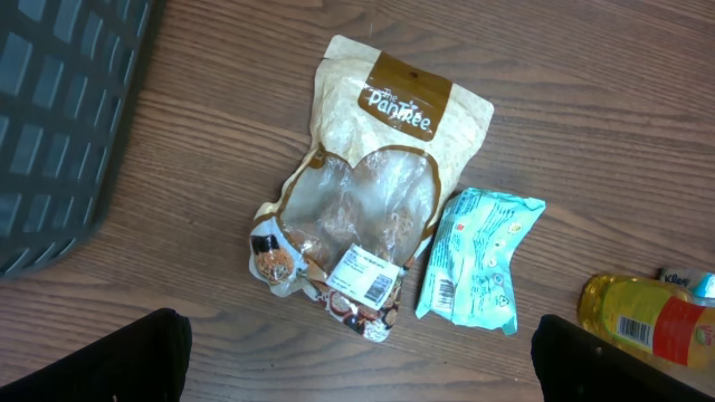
The PanTree pouch at x=400, y=123: how long in meters? Answer: 0.209
I'm curious how wide the PanTree pouch at x=400, y=123 is. In meters, please. Answer: 0.121
Find the real distance, not the image one, between the teal packet at x=489, y=218 and the yellow bottle at x=639, y=312. In meters, please. Answer: 0.133
